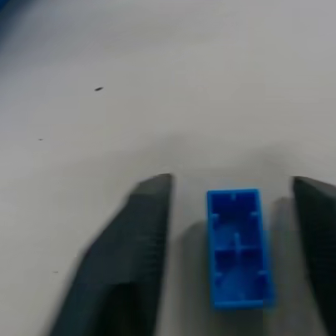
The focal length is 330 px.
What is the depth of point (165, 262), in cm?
9.8
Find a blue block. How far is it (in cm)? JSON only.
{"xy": [235, 246], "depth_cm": 9.5}
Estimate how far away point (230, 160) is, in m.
0.122
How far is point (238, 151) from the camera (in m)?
0.125
